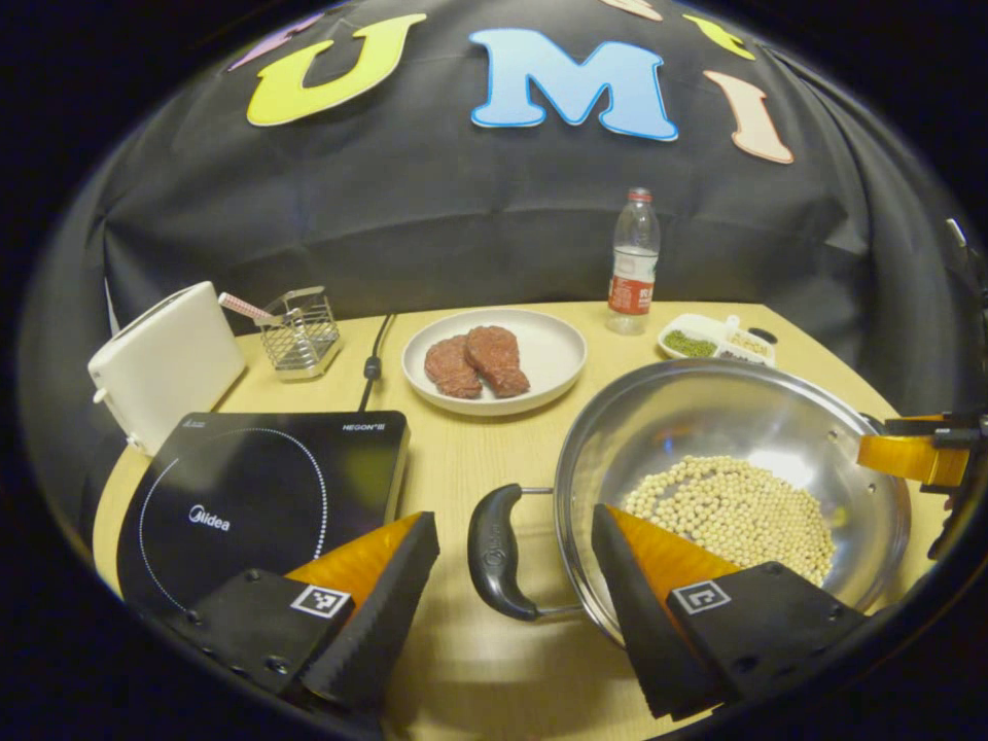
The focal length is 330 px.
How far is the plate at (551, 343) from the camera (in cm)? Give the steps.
Actual size ≈ 21.4 cm
Edges: (402, 362), (584, 362)
Size in the image = 584 - 402 = 182 px
Distance from the camera = focal length × actual size / size in the image = 330 × 21.4 / 182 = 38.8 cm
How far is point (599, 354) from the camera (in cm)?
40.7
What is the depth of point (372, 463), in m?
0.21
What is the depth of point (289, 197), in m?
0.38
